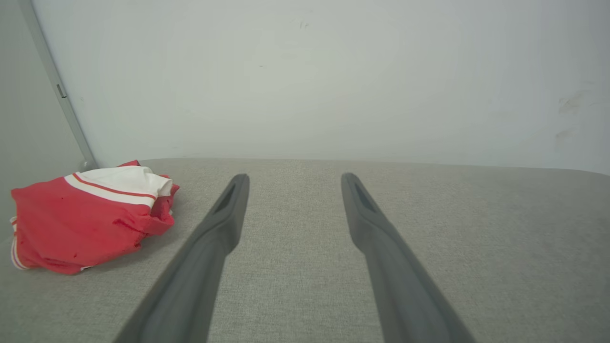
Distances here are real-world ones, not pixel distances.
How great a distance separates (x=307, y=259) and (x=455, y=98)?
0.602 m

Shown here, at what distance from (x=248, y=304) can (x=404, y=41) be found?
61.7cm

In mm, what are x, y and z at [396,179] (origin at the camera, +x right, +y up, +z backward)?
(161, -27, -406)

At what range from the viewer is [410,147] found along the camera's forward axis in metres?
0.675

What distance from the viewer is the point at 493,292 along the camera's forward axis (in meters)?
0.218

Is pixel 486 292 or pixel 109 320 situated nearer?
pixel 109 320

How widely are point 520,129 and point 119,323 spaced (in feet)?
3.041

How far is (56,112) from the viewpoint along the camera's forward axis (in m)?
0.600

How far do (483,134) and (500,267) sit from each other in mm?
544

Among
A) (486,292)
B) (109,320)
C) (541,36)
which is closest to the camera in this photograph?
(109,320)

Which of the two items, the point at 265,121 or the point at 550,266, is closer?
the point at 550,266

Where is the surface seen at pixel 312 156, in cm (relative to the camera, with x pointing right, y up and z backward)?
(2.5, 2.4, -69.4)

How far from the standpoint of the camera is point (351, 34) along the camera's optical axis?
0.548m

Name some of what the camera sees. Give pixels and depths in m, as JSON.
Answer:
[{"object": "grey vertical strip", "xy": [57, 90], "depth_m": 0.596}, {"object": "garment", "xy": [86, 215], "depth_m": 0.240}]

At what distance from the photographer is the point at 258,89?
2.013 feet

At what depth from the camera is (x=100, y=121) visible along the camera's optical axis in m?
0.666

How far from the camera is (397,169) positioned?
1.456 feet

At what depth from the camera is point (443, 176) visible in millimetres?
422
